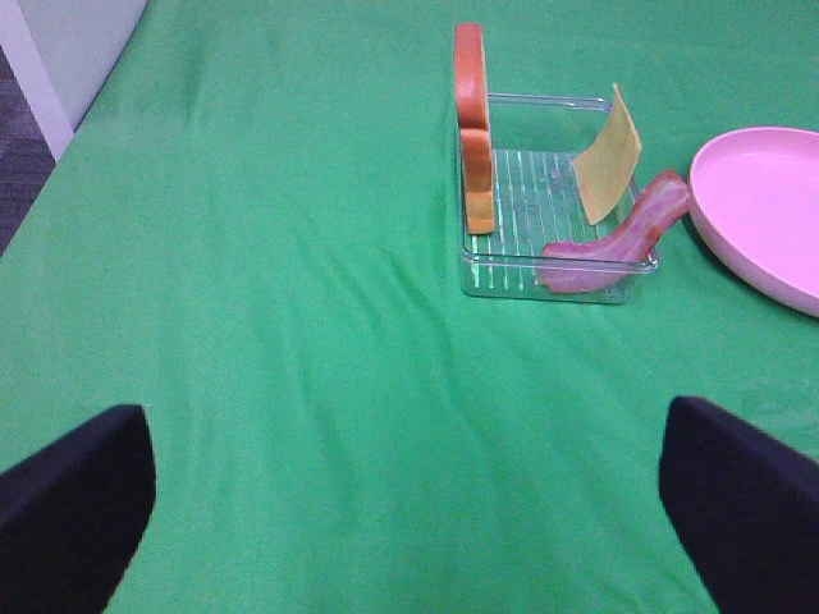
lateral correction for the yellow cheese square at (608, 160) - Right
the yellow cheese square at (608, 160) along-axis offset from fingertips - 41.1cm
